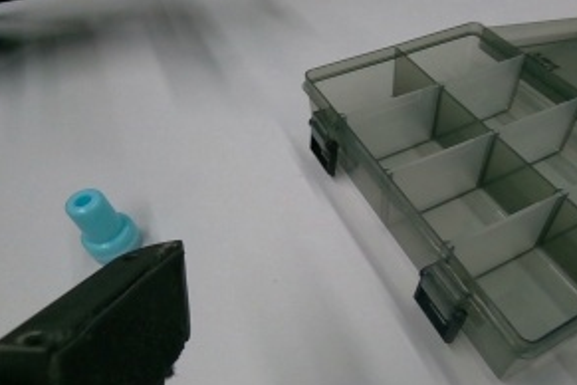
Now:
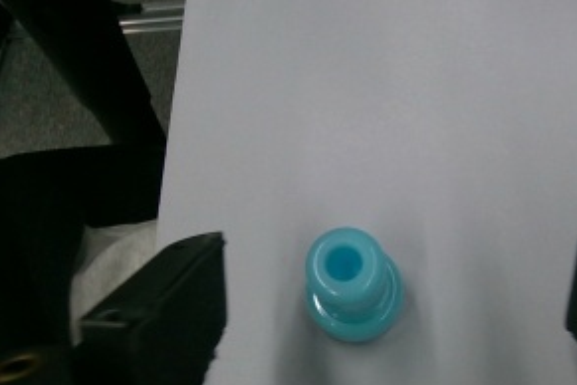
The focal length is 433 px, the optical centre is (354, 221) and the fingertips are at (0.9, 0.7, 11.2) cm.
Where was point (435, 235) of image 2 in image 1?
[157, 206]
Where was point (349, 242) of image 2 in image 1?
[86, 193]
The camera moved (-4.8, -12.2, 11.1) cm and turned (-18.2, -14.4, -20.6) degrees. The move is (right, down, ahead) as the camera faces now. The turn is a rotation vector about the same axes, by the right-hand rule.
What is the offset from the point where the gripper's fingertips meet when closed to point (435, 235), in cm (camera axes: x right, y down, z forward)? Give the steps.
Same point in image 1: (157, 206)
Lens distortion: small
With the camera's turn undone = (157, 206) rotated by (18.2, 14.4, 20.6) degrees = (307, 19)
Shift in y = 19 − 235 = -216 px
Pixels from centre = 19 − 221 = -202 px
Depth = (focal length × move down − pixels from centre × move ahead) / shift = (433 × (-12.2) − (-202) × 11.1) / (-216) = (-5282.6 − (-2242.2)) / (-216) = -3040.4 / (-216) = 14.1 cm
Right of the camera = (x − centre x) × depth / focal length = (435 − 354) × 14.1 / 433 = 2.6 cm
Down from the camera = (y − centre y) × depth / focal length = (235 − 221) × 14.1 / 433 = 0.5 cm
From the fingertips = (right, down, depth) − fingertips = (2.6, 0.5, 14.1) − (0.9, 0.7, 11.2) = (1.7, -0.2, 2.9) cm
Would closing now pinch that exact spot? no
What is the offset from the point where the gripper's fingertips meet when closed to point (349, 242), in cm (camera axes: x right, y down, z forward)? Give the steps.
Same point in image 1: (86, 193)
Lens distortion: small
With the camera's turn undone = (86, 193) rotated by (18.2, 14.4, 20.6) degrees = (249, -15)
Shift in y = -15 − 242 = -257 px
Pixels from centre = -15 − 221 = -236 px
Depth = (focal length × move down − pixels from centre × move ahead) / shift = (433 × (-12.2) − (-236) × 11.1) / (-257) = (-5282.6 − (-2619.6)) / (-257) = -2663 / (-257) = 10.4 cm
Right of the camera = (x − centre x) × depth / focal length = (349 − 354) × 10.4 / 433 = -0.1 cm
Down from the camera = (y − centre y) × depth / focal length = (242 − 221) × 10.4 / 433 = 0.5 cm
From the fingertips = (right, down, depth) − fingertips = (-0.1, 0.5, 10.4) − (0.9, 0.7, 11.2) = (-1.0, -0.2, -0.8) cm
Would closing now pinch that exact spot? yes
